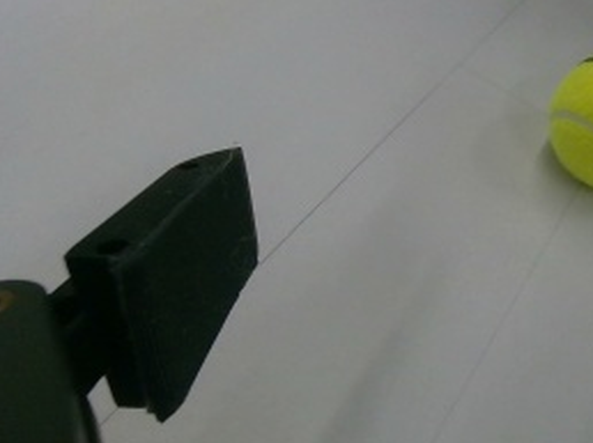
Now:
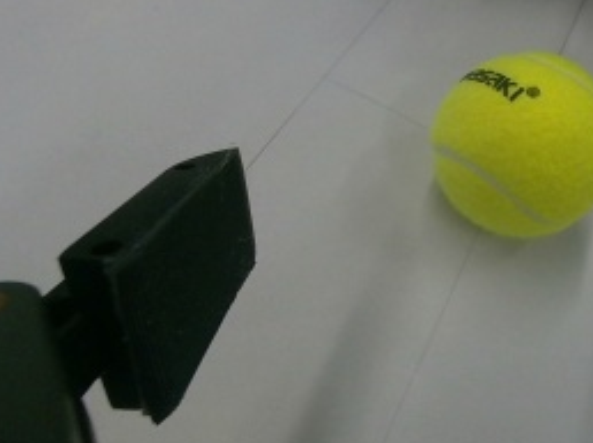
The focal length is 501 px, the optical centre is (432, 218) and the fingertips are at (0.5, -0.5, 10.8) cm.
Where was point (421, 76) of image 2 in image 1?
[533, 73]
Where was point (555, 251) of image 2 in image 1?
out of view
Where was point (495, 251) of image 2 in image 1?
[592, 204]
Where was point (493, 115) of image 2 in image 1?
out of view
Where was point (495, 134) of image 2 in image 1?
out of view
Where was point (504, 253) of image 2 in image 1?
out of view
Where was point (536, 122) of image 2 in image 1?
out of view
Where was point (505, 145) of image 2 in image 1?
out of view
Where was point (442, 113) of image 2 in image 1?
[563, 86]
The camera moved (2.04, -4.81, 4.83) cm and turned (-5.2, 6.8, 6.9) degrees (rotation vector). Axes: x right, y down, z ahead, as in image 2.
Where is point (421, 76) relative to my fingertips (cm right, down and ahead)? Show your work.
Same point in image 1: (533, 73)
Lens distortion: small
Corrected for the turn = (533, 73) rotated by (5.2, -6.8, -6.9) degrees = (454, 17)
Disparity in y = 17 − 76 = -59 px
Pixels from centre = 17 − 218 = -201 px
Depth = (focal length × move down − pixels from centre × move ahead) ÷ disparity = (501 × (-4.81) − (-201) × 4.83) ÷ (-59) = (-2409.81 − (-970.83)) ÷ (-59) = -1438.98 ÷ (-59) = 24.4 cm
Right of the camera = (x − centre x) × depth ÷ focal length = (421 − 432) × 24.4 ÷ 501 = -0.5 cm
Down from the camera = (y − centre y) × depth ÷ focal length = (76 − 218) × 24.4 ÷ 501 = -6.9 cm
From the fingertips = (right, down, depth) − fingertips = (-0.5, -6.9, 24.4) − (0.5, -0.5, 10.8) = (-1.0, -6.4, 13.6) cm
Between the fingers? no
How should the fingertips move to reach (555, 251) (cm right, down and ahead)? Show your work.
Same point in image 1: out of view, so can't triangulate
Estimated depth ≈ 20.4 cm
Right of the camera = (x − centre x) × depth ÷ focal length = (555 − 432) × 20.4 ÷ 501 = 5.0 cm
Down from the camera = (y − centre y) × depth ÷ focal length = (251 − 218) × 20.4 ÷ 501 = 1.3 cm
From the fingertips = (right, down, depth) − fingertips = (5.0, 1.3, 20.4) − (0.5, -0.5, 10.8) = (4.5, 1.8, 9.6) cm
Between the fingers? no
